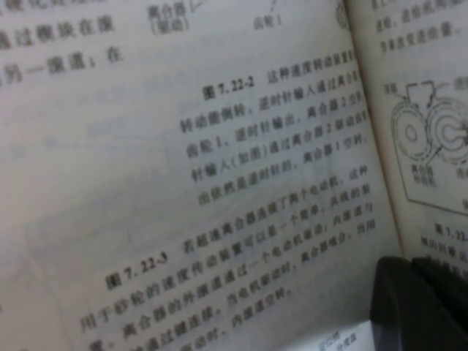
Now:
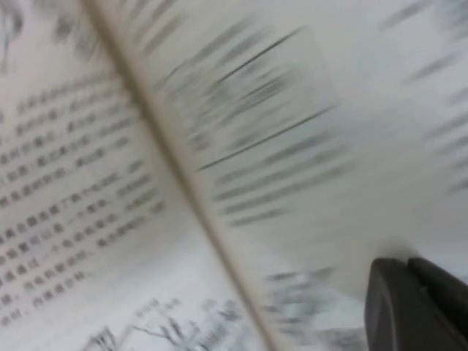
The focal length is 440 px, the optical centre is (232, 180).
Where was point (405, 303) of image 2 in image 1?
on the gripper
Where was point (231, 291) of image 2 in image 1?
hidden
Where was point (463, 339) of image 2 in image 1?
on the gripper
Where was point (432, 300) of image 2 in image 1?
on the gripper
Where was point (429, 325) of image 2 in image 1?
on the gripper
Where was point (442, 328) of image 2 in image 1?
on the gripper
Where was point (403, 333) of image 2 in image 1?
on the gripper
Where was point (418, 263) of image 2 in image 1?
on the gripper
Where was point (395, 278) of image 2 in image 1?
on the gripper
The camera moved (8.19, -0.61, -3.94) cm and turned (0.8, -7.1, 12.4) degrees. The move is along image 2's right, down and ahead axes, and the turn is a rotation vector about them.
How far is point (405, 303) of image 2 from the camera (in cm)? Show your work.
Match in image 1: it moves with the camera, so can't triangulate
Depth by eye ≈ 8.7 cm
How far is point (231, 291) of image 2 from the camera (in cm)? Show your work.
Match in image 1: hidden, so can't triangulate
Depth by eye ≈ 17.9 cm
